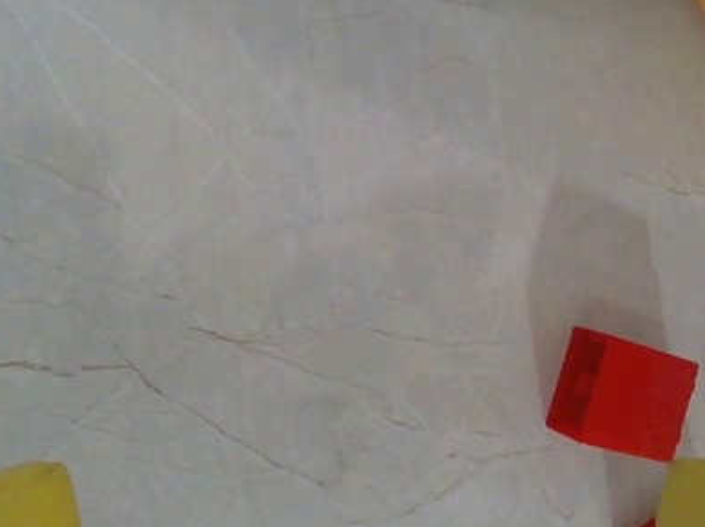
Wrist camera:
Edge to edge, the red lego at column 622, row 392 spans 40 mm.
